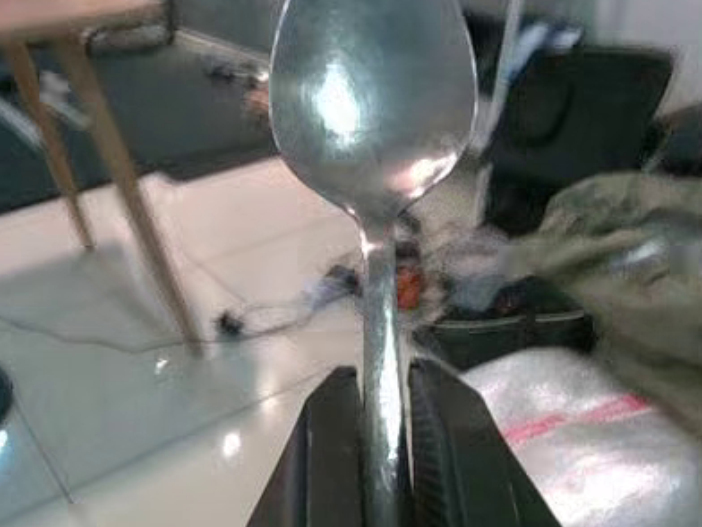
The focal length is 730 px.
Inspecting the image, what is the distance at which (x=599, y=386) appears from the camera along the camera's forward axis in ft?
3.302

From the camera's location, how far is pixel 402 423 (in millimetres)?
93

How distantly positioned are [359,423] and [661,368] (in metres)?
0.956

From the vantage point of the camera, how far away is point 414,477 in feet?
0.282

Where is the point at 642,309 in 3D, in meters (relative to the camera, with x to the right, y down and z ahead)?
(0.364, 0.058, 0.937)

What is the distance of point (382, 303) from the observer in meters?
0.114

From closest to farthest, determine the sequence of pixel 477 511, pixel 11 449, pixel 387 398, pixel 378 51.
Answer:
pixel 477 511 < pixel 387 398 < pixel 378 51 < pixel 11 449

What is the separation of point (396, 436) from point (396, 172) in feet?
0.175

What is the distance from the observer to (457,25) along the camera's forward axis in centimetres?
12.9

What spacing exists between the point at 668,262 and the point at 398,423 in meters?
0.974

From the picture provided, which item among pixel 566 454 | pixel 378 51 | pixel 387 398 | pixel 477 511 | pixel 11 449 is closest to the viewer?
pixel 477 511

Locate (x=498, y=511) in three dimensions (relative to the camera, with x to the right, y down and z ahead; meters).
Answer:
(0.015, 0.025, 0.073)

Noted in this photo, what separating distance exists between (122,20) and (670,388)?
0.933m

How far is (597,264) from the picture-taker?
1035mm

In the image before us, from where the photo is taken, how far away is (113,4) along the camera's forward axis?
114.8 cm

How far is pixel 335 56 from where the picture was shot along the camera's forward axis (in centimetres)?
12.9

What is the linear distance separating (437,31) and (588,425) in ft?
2.912

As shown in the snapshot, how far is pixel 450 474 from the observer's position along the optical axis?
0.077 metres

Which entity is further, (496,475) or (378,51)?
(378,51)

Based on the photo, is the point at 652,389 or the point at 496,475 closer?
the point at 496,475

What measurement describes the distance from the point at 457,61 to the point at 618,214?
108.0cm

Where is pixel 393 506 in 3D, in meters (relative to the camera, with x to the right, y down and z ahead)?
(0.005, 0.027, 0.081)

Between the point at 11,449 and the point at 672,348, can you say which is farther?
the point at 11,449
